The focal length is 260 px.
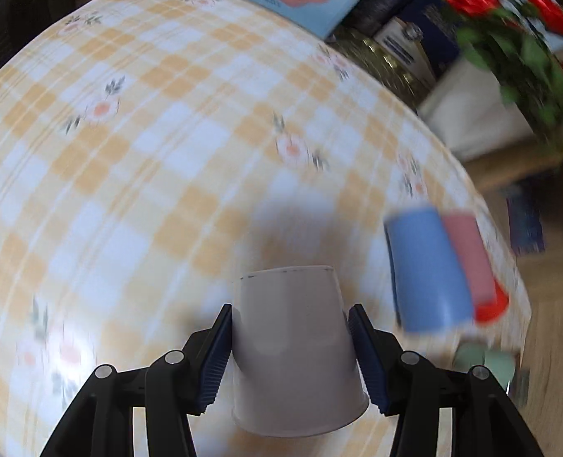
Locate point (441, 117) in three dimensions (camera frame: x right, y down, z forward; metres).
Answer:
(0.253, -0.184, 0.323)

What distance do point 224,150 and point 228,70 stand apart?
9.7 centimetres

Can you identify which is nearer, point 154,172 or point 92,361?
point 92,361

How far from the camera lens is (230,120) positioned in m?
0.20

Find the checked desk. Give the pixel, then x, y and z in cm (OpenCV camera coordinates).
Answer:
(136, 167), at (-10.2, -4.4, 15.5)

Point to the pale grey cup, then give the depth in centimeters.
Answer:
(293, 353), 8.6 centimeters

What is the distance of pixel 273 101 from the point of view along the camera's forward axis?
0.725ft

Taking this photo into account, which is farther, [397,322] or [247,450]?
[397,322]

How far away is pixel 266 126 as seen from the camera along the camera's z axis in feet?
0.69

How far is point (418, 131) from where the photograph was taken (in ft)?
1.05

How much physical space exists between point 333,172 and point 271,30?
219 millimetres

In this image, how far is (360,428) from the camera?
0.17m

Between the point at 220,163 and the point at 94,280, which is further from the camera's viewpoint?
the point at 220,163

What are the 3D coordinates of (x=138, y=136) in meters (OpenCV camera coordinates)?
(-0.107, -0.069, 0.160)

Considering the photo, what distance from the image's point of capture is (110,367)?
63 millimetres

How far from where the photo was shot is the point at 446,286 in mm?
168

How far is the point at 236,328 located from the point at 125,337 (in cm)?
8.4

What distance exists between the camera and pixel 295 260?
0.613 feet

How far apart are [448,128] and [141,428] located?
511 mm
